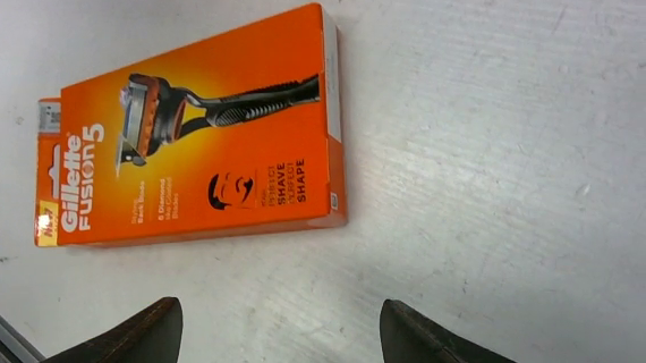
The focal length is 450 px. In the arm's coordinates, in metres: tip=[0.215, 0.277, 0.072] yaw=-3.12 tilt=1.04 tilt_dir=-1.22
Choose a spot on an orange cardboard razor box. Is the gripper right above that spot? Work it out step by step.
Orange cardboard razor box: at (209, 138)
Where the gripper would land: (345, 296)
Gap right in the image ≈ -0.061 m
Gap up in the image ≈ 0.078 m
Image right, in the arm's axes = (cos(yaw), sin(yaw)) = (cos(-3.12), sin(-3.12)) = (-1.000, -0.022)
Image up, in the arm's axes = (-sin(yaw), cos(yaw)) = (0.022, -1.000)
Move = gap right × image right + gap up × image up = -0.061 × (-1.000, -0.022) + 0.078 × (0.022, -1.000) = (0.063, -0.077) m
Goal = tip + move = (0.215, 0.277) + (0.063, -0.077) = (0.278, 0.200) m
Length of the move = √(0.063² + (-0.077)²) = 0.099 m
Lined up (within 0.02 m)? 0.099 ≥ 0.02, so no
